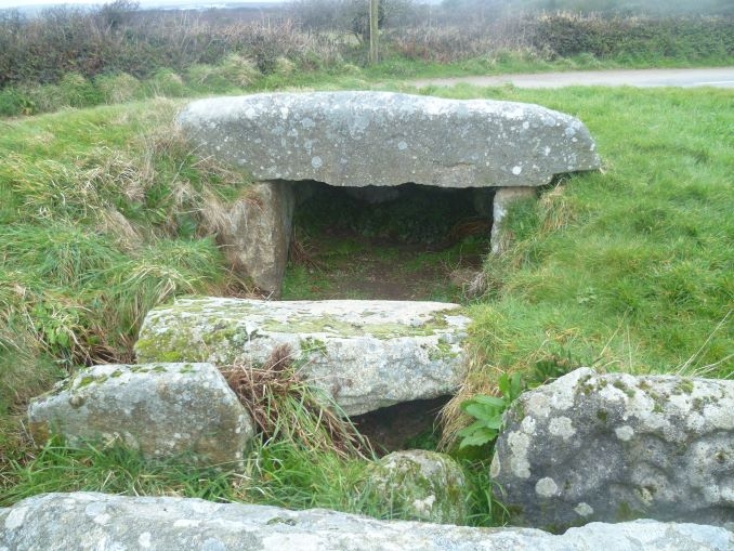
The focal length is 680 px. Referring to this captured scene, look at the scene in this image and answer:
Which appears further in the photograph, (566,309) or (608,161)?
(608,161)

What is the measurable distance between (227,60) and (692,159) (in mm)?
7847

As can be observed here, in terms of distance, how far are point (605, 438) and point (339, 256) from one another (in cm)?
482

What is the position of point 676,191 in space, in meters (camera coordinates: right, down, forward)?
(2.65, -0.73, 5.81)

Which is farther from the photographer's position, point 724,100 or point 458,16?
point 458,16

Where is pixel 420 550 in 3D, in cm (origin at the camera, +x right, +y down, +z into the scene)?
(18, 92, 226)

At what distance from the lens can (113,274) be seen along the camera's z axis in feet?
16.2

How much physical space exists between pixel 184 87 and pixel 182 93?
0.26 m

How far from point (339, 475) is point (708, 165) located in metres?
4.85

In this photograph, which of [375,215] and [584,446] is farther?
[375,215]

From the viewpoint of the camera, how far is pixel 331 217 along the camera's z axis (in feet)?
26.8

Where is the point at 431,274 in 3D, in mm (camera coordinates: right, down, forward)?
(665, -11, 6984)

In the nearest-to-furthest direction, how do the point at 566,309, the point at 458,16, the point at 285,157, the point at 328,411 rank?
the point at 328,411, the point at 566,309, the point at 285,157, the point at 458,16

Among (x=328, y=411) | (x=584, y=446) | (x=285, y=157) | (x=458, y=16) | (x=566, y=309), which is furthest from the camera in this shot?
(x=458, y=16)

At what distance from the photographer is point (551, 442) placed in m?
3.02

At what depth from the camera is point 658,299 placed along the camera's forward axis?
183 inches

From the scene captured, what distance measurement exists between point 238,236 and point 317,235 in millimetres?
1811

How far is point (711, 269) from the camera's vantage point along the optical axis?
4.86 metres

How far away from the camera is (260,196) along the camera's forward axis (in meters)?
6.32

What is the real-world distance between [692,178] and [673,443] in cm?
378

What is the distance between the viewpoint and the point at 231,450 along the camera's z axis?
350 centimetres

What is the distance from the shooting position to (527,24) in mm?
13898

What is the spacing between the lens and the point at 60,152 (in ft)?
20.2
